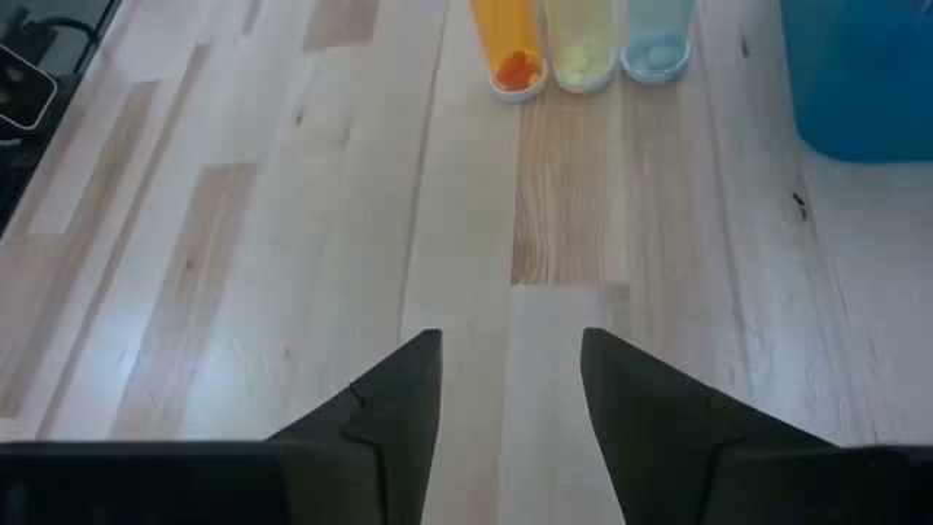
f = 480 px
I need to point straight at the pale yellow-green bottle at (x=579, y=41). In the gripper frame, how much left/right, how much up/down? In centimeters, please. right by 3.4 cm, up by 7.4 cm
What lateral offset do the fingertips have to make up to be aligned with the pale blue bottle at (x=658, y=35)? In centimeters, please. right by 6.4 cm
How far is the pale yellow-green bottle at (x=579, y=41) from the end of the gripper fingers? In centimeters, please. 14.3 cm
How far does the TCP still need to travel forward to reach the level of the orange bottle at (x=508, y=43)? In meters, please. 0.120 m
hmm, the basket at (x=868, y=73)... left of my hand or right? right
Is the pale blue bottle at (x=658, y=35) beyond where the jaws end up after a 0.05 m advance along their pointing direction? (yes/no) yes
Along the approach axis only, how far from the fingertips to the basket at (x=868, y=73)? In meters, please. 0.045 m
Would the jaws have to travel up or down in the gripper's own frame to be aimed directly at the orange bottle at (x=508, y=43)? up
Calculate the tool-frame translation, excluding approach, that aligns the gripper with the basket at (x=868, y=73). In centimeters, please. right by 10.0 cm, up by 6.0 cm
